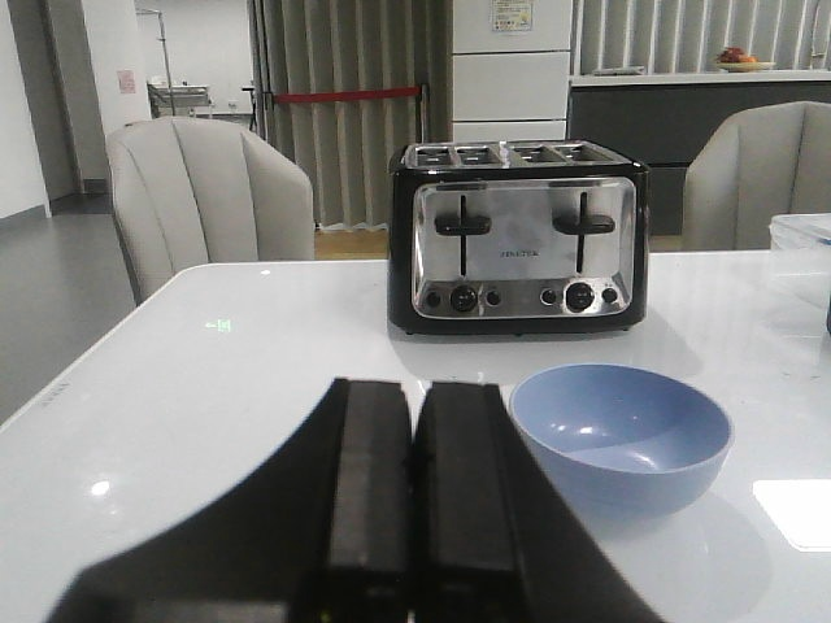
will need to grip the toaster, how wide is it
Around 10.0 inches, I'd say.
